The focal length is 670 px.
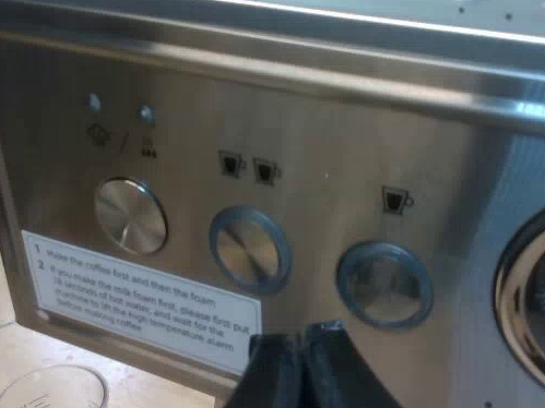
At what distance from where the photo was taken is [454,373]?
0.13 metres

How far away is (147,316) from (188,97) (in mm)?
61

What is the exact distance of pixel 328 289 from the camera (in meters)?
0.14

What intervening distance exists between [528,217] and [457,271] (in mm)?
17

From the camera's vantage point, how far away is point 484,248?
11.7 cm

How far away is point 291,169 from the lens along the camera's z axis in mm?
127

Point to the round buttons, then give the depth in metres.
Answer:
(384, 284), 0.129 metres

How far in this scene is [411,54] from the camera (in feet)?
0.36

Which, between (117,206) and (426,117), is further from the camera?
(117,206)

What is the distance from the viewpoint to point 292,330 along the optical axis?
0.14m

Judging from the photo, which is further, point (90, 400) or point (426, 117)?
point (90, 400)

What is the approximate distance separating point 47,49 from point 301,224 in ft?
0.21

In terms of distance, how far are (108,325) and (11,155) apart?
4.8cm

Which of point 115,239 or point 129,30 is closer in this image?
point 129,30

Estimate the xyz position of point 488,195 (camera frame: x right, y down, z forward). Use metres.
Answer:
(0.037, -0.001, 0.112)

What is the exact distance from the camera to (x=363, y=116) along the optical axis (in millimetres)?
116

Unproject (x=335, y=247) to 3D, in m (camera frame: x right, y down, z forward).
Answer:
(0.012, 0.008, 0.130)

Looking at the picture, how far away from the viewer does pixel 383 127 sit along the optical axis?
0.379ft
